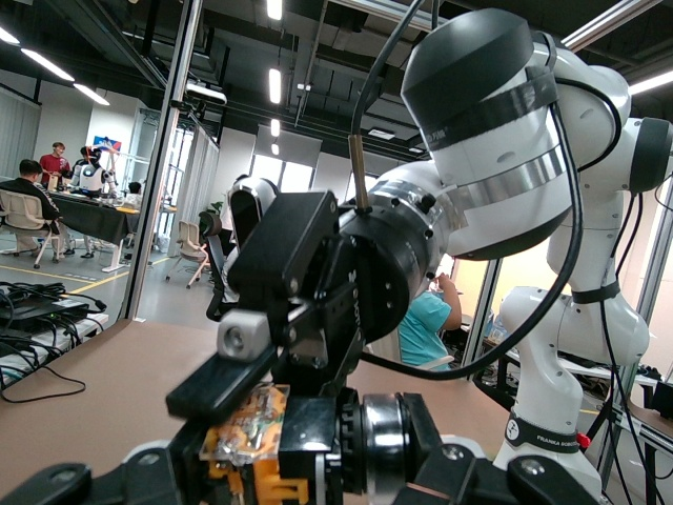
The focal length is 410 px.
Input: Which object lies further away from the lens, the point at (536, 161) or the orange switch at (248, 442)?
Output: point at (536, 161)
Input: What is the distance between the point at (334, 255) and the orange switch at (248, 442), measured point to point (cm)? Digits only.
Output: 9.3
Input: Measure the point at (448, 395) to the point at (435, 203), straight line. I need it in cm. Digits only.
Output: 114.0
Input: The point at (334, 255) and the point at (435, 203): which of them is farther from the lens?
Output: point at (435, 203)
